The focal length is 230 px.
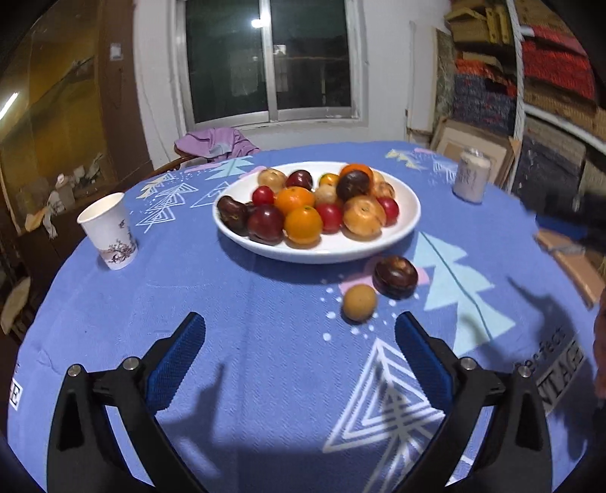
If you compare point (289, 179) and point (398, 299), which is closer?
point (398, 299)

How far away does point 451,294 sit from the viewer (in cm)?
18.2

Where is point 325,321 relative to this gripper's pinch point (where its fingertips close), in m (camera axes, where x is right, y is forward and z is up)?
(0.020, 0.045, -0.021)

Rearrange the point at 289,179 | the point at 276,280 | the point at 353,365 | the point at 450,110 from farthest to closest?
the point at 450,110 > the point at 289,179 > the point at 276,280 > the point at 353,365

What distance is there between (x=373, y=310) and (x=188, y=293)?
16.7 cm

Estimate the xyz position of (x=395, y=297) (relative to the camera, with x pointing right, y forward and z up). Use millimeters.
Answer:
(84, 188, -41)

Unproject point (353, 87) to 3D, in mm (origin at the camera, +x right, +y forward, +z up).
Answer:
(349, 1206, 1048)

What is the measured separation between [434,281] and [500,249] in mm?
142

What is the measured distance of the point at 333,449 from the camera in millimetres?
98

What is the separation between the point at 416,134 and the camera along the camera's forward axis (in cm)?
131.8

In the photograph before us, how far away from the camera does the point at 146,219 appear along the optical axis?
0.343 meters

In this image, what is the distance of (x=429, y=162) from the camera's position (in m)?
0.485

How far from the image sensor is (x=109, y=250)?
21.9 centimetres

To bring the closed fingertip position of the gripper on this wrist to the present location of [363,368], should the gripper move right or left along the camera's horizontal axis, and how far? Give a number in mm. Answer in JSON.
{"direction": "right", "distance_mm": 45}

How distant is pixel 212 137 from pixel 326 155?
73.5 centimetres

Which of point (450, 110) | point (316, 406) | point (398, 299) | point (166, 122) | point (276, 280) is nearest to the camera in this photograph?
point (316, 406)

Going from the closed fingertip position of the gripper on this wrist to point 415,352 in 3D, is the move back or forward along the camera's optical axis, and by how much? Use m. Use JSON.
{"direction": "back", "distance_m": 0.047}

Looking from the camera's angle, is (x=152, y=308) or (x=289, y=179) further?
(x=289, y=179)

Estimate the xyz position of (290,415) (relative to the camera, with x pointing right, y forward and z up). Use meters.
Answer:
(-0.005, 0.118, -0.102)

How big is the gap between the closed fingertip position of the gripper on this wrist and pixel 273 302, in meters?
0.067

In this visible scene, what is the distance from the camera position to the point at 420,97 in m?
1.144

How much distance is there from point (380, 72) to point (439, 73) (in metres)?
0.459

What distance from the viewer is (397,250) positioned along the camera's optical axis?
0.239 meters

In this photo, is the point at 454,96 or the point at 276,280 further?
the point at 454,96

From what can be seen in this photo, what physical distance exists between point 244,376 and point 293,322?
58 millimetres

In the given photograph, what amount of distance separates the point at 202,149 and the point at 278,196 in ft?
3.106

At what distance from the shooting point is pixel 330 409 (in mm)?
120
